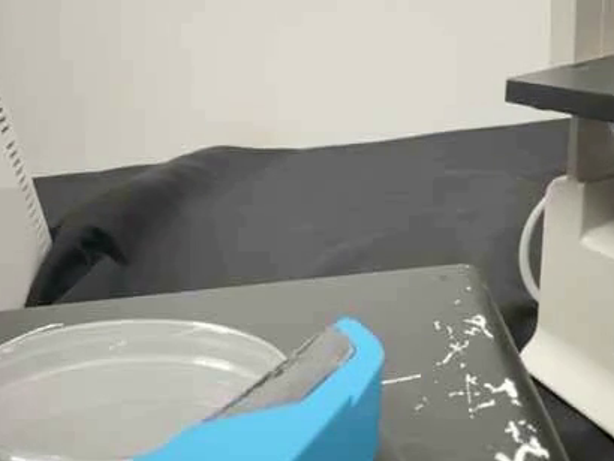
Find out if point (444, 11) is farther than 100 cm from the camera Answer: no
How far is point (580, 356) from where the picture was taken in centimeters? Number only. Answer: 33.6
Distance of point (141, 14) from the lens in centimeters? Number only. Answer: 79.1
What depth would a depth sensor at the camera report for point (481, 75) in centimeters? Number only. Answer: 76.4
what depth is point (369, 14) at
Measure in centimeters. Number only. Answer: 75.9
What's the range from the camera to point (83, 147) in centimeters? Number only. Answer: 86.8
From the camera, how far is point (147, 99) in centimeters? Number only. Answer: 83.1
